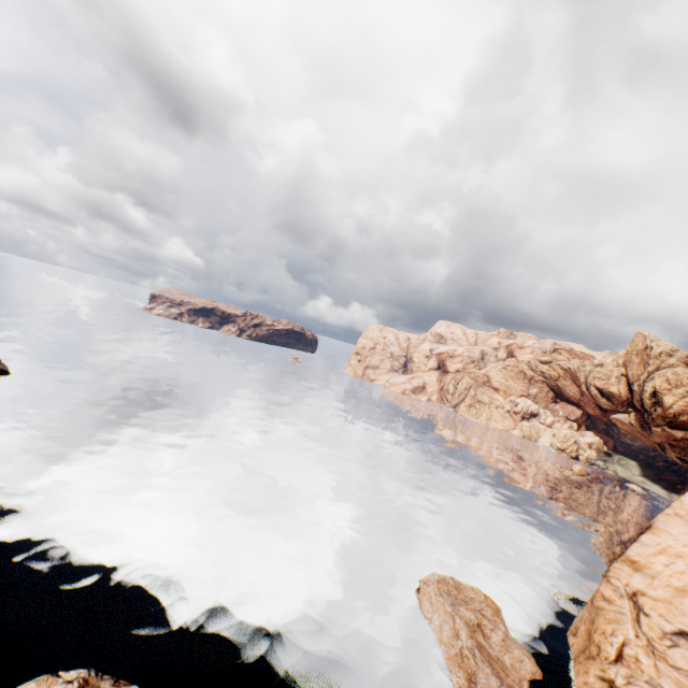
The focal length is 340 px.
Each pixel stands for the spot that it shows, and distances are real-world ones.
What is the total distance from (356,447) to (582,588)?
3776cm

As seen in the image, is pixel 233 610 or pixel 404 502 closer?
pixel 233 610

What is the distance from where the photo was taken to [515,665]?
27.1 m

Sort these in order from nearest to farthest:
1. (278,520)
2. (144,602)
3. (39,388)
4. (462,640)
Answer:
(144,602) → (462,640) → (278,520) → (39,388)

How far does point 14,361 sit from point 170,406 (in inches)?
1147

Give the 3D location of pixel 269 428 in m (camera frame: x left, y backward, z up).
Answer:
(13.91, -64.06, -15.72)

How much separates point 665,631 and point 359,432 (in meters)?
53.8

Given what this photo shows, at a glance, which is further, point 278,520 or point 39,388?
point 39,388

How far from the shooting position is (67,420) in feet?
150

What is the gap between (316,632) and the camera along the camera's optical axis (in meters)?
25.3

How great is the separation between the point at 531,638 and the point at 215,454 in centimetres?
4037

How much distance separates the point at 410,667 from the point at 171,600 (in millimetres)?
17769

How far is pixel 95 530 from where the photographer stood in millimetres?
28906

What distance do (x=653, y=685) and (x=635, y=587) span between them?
7.51 m

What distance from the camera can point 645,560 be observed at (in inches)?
1266

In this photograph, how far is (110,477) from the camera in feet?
120

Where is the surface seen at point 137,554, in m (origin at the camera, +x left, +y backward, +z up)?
(16.70, -27.77, -16.96)

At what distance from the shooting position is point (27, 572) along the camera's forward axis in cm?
2367

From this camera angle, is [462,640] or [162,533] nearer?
[462,640]

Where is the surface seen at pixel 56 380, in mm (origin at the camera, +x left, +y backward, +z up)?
(48902, -58500, -6124)

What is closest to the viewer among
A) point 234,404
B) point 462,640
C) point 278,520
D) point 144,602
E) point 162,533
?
point 144,602

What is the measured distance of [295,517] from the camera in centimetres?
3862

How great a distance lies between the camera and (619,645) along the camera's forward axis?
27.6 meters
